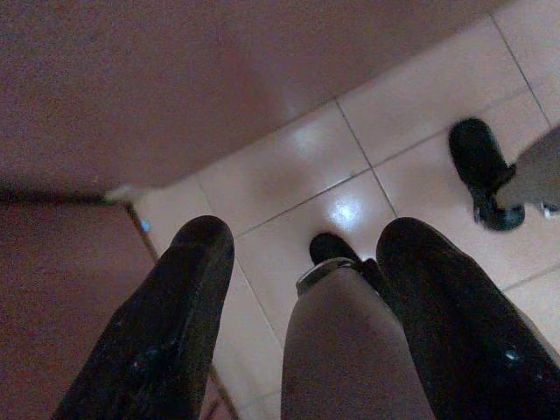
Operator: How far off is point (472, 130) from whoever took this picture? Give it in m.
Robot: The camera is 0.570m from point (472, 130).
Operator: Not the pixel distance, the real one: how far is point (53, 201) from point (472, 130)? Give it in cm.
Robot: Straight line: 62.5cm.
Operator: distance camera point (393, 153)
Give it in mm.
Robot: Approximately 599mm.
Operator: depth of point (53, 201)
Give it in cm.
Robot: About 45.3cm.
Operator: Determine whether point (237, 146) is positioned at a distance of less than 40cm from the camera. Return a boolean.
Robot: False
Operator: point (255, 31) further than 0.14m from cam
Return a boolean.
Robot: True
